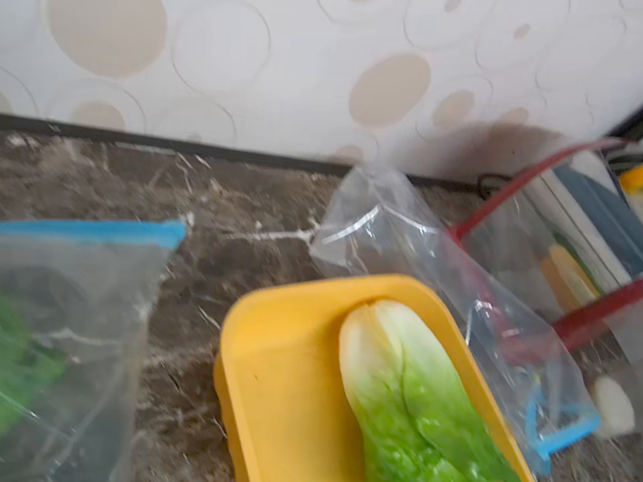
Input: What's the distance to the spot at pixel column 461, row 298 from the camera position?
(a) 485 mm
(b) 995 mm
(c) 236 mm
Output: a
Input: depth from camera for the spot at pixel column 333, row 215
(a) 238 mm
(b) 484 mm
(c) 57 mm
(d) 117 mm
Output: b
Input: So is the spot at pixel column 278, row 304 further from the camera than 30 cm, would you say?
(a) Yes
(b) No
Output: a
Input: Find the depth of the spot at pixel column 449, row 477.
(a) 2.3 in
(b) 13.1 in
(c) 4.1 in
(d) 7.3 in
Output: b
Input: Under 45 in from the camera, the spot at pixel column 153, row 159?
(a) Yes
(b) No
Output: a
